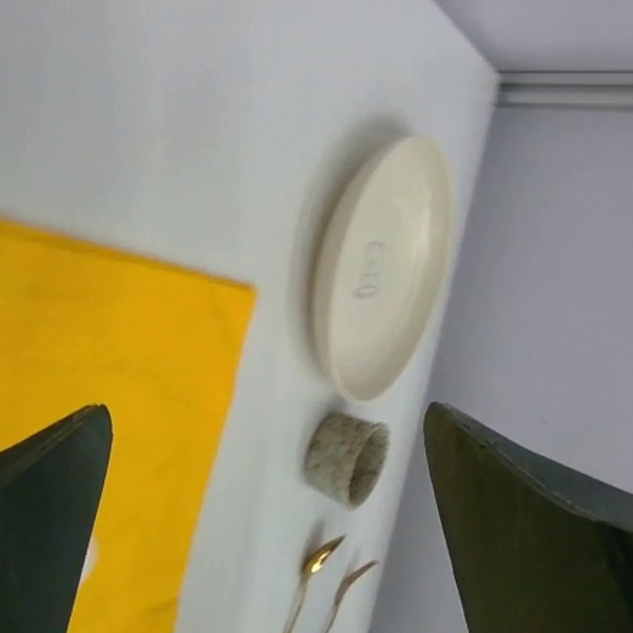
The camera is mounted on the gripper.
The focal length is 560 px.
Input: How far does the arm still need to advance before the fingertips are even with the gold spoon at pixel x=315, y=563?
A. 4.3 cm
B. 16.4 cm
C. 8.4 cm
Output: C
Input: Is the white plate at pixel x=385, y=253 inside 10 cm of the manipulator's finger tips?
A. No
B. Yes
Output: A
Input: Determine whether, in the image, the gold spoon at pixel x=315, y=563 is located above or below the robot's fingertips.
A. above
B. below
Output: B
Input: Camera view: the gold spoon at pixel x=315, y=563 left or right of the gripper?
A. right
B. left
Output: A
